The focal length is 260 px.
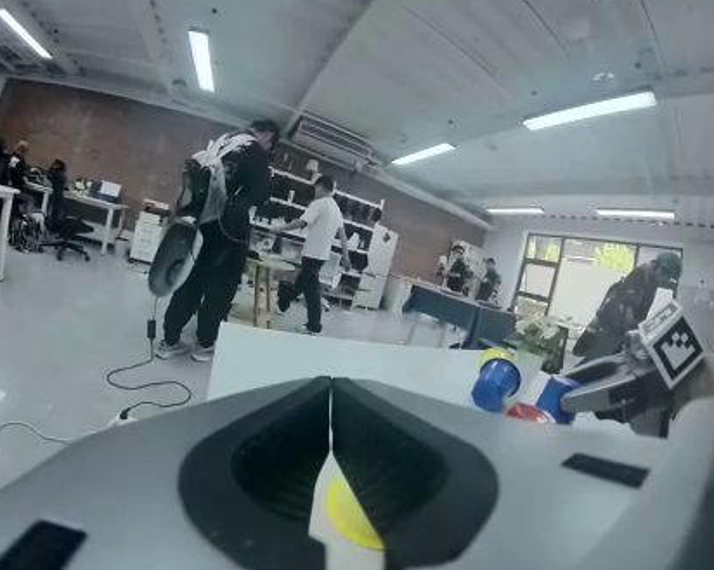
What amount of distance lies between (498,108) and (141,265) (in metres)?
4.785

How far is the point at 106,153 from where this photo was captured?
8.815 feet

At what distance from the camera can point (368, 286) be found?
457.1cm

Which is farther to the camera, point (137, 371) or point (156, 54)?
point (156, 54)

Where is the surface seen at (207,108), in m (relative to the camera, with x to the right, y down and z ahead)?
(-2.404, -2.857, 3.249)

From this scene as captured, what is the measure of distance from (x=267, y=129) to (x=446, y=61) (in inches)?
71.56

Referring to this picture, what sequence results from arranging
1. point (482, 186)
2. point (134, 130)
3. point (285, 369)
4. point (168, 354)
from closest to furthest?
point (285, 369)
point (168, 354)
point (134, 130)
point (482, 186)

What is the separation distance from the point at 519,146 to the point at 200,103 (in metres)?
4.866

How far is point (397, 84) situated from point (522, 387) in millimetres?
3046

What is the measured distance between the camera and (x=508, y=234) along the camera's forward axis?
481.8 centimetres

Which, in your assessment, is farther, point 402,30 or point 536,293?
point 536,293

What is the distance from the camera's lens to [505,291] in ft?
16.009

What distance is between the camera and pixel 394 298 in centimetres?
477.8

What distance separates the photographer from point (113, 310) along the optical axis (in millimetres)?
1579

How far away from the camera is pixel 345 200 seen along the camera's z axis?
13.639 feet

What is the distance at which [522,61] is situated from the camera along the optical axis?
1592mm

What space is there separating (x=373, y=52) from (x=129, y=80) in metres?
3.989

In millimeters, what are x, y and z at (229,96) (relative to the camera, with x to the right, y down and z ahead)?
(-1923, -2901, 3111)

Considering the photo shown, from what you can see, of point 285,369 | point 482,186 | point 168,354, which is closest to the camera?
point 285,369

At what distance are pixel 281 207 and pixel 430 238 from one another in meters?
2.904

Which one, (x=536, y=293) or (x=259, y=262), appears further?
(x=536, y=293)

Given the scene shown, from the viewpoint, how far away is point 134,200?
10.117 feet

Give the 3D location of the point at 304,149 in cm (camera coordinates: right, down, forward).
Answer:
(-88.5, -233.5, 407.6)
